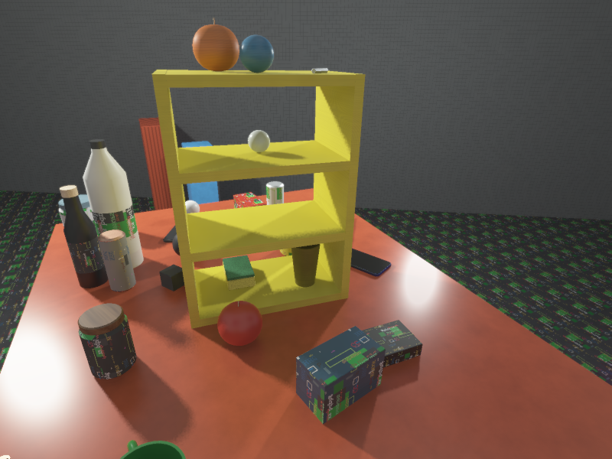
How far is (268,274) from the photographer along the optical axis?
858 mm

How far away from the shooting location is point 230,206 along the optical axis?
1.294 meters

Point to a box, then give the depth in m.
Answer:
(395,342), 0.643 m

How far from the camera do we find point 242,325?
630 mm

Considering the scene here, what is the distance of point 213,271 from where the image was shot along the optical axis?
0.864m

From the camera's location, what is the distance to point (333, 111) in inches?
27.94

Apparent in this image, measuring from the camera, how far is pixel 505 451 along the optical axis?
0.494 meters

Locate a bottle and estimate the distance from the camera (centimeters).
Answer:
(111, 198), 81.9 centimeters

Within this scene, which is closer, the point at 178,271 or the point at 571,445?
the point at 571,445

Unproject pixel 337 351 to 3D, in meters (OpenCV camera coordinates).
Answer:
(0.049, 0.186, 0.554)

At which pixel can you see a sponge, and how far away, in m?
(238, 272), 0.804 m

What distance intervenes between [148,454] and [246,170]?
41.6 centimetres

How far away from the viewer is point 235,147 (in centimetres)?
75.8

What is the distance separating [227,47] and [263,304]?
486 mm

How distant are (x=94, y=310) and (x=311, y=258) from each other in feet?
1.338

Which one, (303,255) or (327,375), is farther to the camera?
(303,255)

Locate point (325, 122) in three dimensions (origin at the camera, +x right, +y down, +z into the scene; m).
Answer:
(0.041, -0.225, 0.758)

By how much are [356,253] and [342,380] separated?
49.0 centimetres

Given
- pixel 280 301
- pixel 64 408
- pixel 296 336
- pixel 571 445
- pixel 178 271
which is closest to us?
pixel 571 445

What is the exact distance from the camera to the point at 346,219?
720 millimetres
